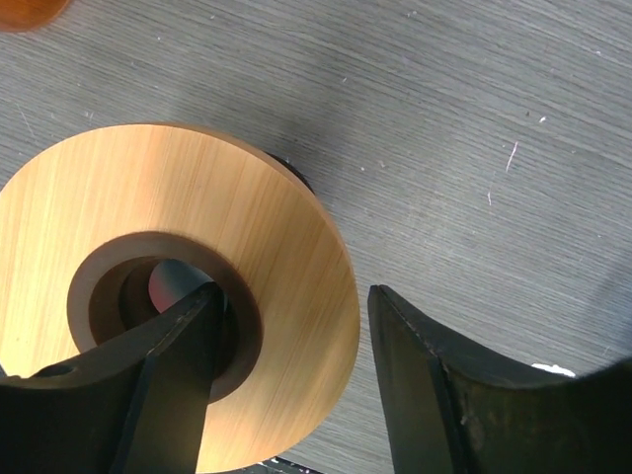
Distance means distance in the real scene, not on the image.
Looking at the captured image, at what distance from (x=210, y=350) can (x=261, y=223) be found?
0.139 feet

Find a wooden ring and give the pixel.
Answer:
[135, 197]

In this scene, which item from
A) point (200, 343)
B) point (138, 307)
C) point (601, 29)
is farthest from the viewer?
point (601, 29)

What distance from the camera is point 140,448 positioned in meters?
0.07

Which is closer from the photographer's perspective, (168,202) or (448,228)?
(168,202)

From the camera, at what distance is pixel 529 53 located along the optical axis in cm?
23.3

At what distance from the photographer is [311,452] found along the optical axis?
322 mm

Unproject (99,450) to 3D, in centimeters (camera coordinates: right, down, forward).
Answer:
(-3.2, 3.1, 6.0)

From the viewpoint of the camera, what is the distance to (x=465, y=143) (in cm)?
24.9

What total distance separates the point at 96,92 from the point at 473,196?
0.23 meters

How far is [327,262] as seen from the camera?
12.2 centimetres

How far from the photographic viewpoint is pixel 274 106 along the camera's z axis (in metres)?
0.25

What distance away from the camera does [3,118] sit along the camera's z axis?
0.25 meters

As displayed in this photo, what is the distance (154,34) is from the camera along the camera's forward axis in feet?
0.77

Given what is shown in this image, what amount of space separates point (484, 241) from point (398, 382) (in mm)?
184

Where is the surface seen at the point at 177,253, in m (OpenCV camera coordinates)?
(-0.040, 0.005, 0.121)

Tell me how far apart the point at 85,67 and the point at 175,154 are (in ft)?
0.58

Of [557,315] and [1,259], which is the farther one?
[557,315]
